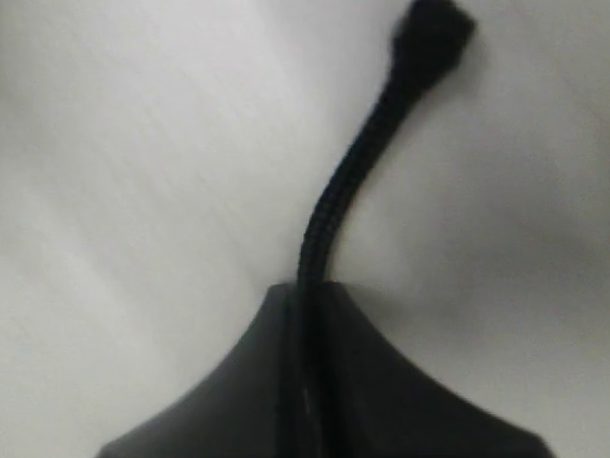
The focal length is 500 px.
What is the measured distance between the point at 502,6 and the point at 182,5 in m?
0.061

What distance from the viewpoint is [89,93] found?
0.109 m

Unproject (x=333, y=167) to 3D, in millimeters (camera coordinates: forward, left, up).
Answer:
(108, -6, 13)

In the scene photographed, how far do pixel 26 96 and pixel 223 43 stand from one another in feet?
0.157

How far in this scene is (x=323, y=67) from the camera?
99mm

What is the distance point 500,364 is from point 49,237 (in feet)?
0.384

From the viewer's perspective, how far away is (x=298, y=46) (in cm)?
9.8

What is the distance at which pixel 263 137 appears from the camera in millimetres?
107

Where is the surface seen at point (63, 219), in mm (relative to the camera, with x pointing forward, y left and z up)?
(125, 59, 2)

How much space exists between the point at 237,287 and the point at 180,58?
5.5 centimetres

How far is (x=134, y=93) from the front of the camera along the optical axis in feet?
0.353

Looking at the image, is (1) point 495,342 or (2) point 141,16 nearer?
(2) point 141,16

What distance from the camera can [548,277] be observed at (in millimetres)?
115

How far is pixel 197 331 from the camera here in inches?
5.24

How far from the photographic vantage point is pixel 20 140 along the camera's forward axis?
0.117 meters

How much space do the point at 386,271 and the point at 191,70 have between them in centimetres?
6.4

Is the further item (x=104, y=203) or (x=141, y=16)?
(x=104, y=203)

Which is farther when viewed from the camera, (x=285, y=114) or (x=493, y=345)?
(x=493, y=345)

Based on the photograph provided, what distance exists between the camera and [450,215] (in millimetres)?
112

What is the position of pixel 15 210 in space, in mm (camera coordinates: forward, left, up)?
(126, 72, 5)

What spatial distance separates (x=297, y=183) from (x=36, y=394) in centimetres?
10.7
